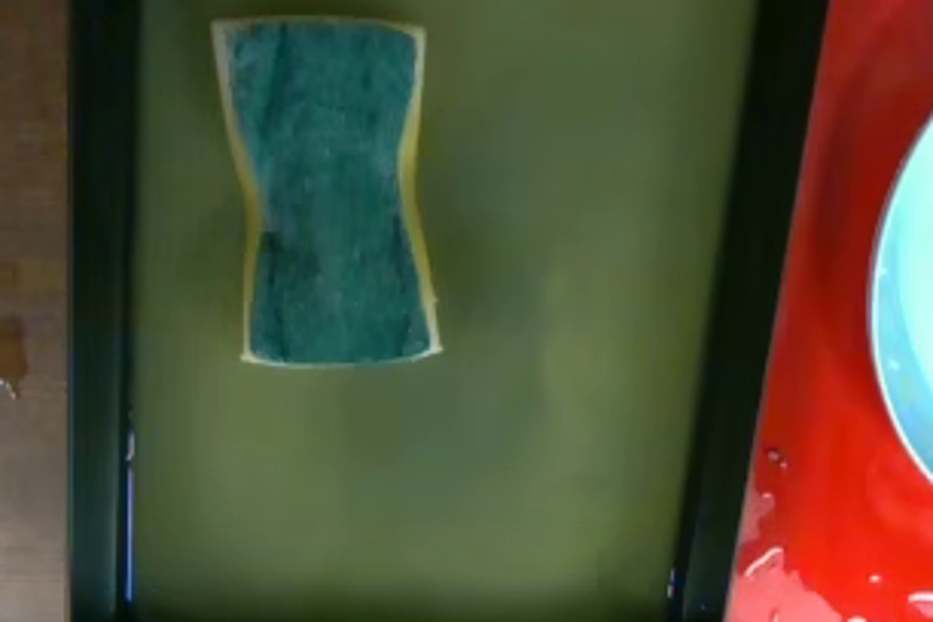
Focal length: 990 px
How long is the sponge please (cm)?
8.9cm, roughly.
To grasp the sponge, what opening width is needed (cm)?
4.4cm, roughly.
